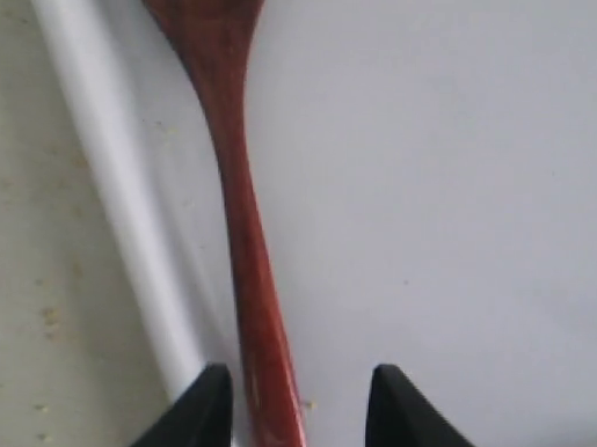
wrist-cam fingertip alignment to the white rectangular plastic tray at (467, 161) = 5 cm right, 4 cm up
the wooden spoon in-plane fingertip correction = 2 cm left, 7 cm up
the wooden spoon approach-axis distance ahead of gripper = 7 cm
